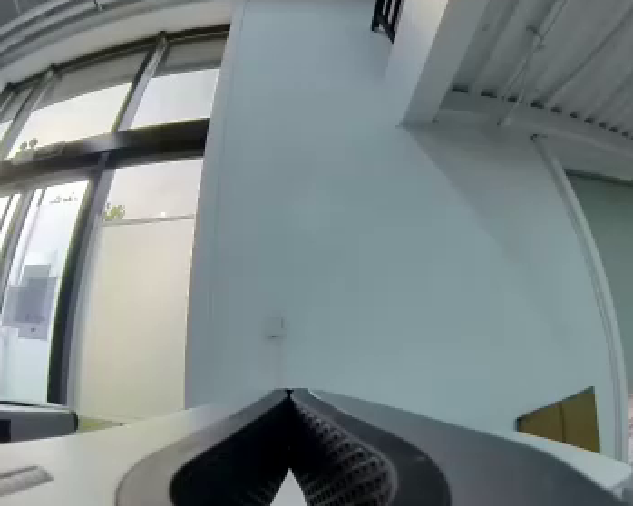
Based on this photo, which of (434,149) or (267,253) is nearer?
(267,253)

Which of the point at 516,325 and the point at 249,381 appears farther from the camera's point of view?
the point at 516,325

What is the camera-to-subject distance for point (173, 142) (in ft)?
5.859

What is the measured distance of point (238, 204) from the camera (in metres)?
1.315

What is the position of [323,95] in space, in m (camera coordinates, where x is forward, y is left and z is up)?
(1.678, -0.063, 1.048)

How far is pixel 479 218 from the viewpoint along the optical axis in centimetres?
138.8

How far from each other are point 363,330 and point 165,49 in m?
3.832

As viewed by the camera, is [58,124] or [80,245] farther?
[58,124]

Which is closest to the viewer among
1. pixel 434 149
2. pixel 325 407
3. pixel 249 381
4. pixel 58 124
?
pixel 325 407

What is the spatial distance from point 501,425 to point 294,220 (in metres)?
1.352

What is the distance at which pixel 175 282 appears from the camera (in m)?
1.470

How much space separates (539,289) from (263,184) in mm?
1563

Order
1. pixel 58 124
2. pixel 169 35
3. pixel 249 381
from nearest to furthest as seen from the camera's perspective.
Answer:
pixel 249 381, pixel 58 124, pixel 169 35

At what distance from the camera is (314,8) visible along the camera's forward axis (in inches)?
91.15

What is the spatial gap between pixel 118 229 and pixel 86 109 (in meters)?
1.843

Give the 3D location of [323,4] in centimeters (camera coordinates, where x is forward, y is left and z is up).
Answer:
(237.4, -14.1, 269.0)

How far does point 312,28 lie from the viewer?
210.2cm

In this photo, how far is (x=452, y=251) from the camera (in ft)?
4.257

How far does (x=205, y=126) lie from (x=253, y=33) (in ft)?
3.526

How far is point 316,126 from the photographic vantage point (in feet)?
5.095

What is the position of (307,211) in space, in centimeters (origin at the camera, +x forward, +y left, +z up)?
(132.3, 4.3, 20.4)

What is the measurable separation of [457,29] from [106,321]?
2473 mm

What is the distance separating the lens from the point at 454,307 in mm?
1191
